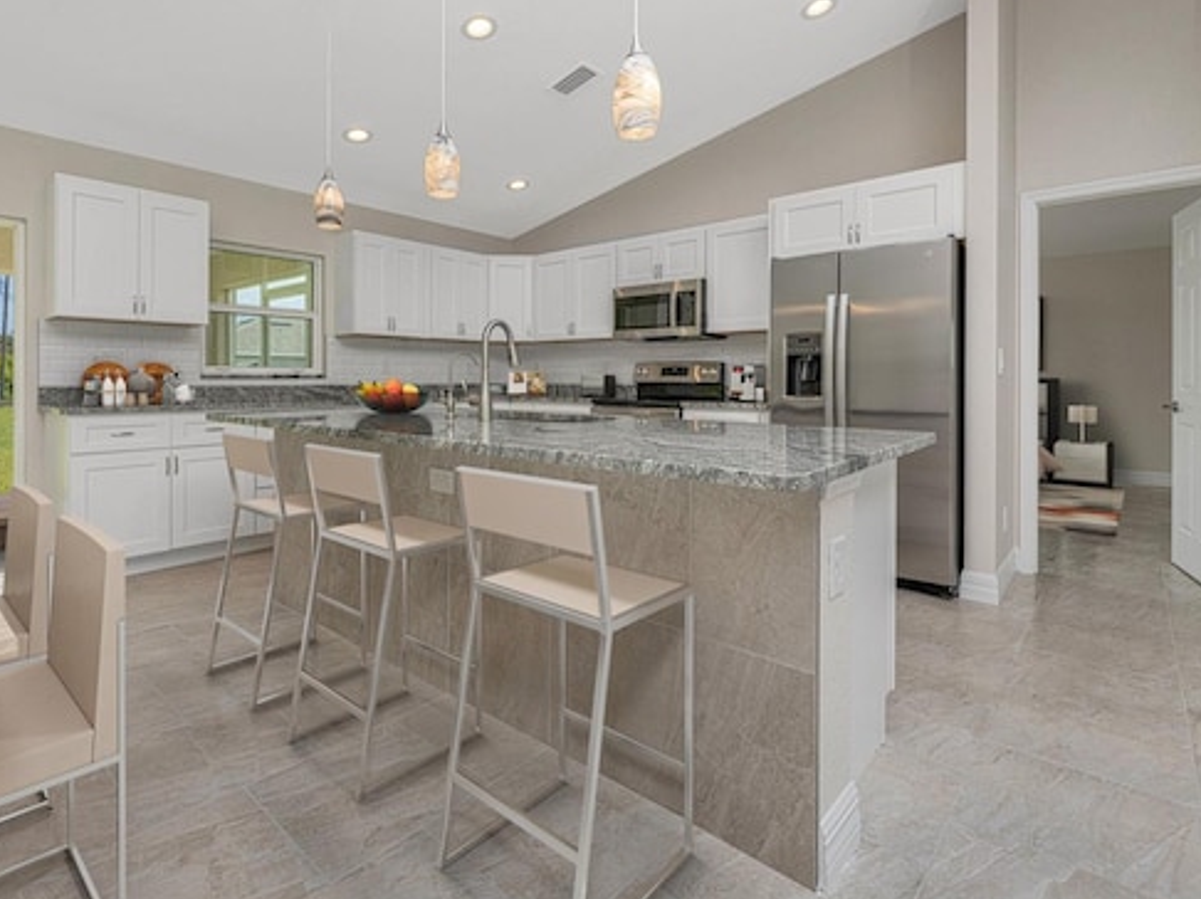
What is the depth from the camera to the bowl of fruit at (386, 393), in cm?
273.2
